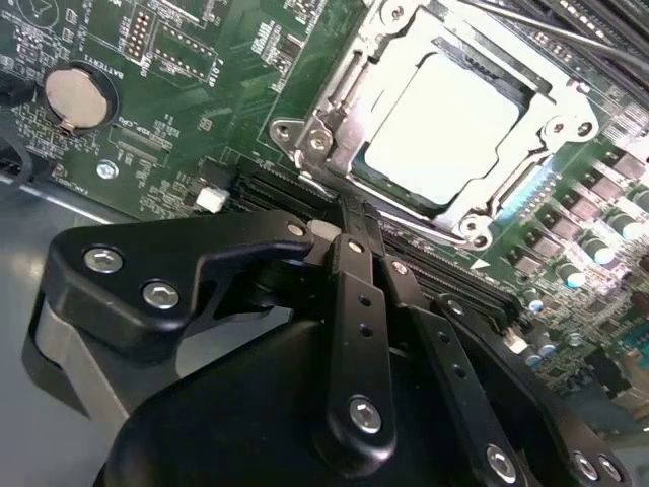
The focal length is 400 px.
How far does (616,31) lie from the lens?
12.6 centimetres

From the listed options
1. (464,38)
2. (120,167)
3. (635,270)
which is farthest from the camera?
(635,270)

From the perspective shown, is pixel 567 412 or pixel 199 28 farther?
pixel 199 28

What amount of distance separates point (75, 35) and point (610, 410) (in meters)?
0.282

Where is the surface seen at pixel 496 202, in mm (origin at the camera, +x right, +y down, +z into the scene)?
(67, -15, 155)

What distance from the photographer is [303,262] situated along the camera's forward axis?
108 mm

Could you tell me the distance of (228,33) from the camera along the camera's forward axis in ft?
0.422

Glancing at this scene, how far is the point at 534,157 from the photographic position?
14.7 centimetres

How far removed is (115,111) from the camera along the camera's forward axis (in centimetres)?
14.1

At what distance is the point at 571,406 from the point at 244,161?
22.0cm

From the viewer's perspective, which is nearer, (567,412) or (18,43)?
(567,412)

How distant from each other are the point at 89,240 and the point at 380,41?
0.332 ft

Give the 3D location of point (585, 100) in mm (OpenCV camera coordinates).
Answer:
(91, -49, 138)

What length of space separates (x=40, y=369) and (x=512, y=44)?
15.4cm

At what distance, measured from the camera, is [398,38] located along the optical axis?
0.123 meters

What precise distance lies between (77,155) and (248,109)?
0.069 m

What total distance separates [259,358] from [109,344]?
0.025m

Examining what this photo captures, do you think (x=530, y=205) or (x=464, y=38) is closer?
(x=464, y=38)

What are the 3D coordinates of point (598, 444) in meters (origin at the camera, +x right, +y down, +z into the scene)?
(0.059, 0.043, 0.085)

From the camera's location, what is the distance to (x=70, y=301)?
0.066 m

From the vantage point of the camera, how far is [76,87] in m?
0.132

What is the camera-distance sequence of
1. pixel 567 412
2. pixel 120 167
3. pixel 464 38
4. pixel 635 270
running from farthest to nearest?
pixel 635 270 > pixel 120 167 > pixel 464 38 > pixel 567 412

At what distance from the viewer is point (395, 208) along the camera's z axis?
0.517ft
